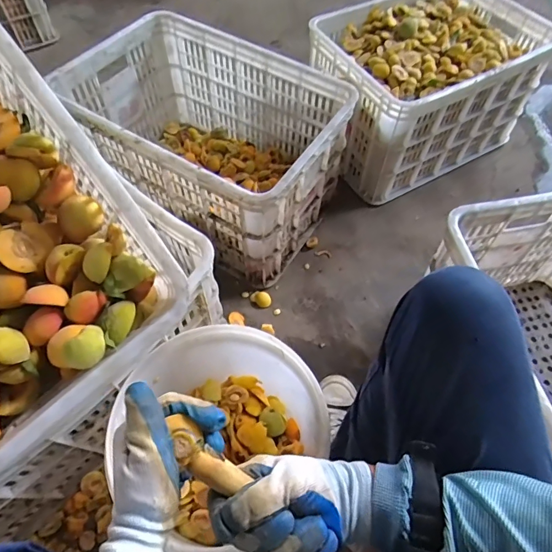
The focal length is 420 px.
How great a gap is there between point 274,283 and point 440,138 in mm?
496

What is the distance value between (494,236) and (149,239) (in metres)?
0.572

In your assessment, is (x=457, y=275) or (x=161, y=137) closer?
(x=457, y=275)

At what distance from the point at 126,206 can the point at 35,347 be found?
0.608 feet

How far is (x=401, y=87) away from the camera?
33.12 inches

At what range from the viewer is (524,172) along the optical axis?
1057mm

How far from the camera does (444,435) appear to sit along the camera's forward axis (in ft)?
1.193

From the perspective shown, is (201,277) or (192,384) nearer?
(201,277)

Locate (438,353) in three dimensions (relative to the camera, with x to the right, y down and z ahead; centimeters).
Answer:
(15.0, 7.2, 38.0)

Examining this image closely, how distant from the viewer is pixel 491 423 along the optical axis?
37.0cm

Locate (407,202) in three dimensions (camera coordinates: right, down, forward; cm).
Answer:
(32.0, -17.8, 99.4)

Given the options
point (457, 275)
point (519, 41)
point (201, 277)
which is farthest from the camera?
point (519, 41)

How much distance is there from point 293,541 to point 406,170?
0.830 metres

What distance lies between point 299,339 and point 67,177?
0.511 metres

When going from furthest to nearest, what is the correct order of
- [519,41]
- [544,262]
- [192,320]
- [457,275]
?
[519,41], [544,262], [192,320], [457,275]

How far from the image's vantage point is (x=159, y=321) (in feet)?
1.508

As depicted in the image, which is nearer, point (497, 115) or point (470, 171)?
point (497, 115)

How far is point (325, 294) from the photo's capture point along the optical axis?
2.916 ft

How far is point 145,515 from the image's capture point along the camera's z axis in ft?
1.060

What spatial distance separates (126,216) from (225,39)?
59.0cm

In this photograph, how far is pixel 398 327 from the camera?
16.80 inches

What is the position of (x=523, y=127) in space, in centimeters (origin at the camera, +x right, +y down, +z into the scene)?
(69.2, -41.7, 113.0)

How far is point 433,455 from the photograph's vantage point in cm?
35.8
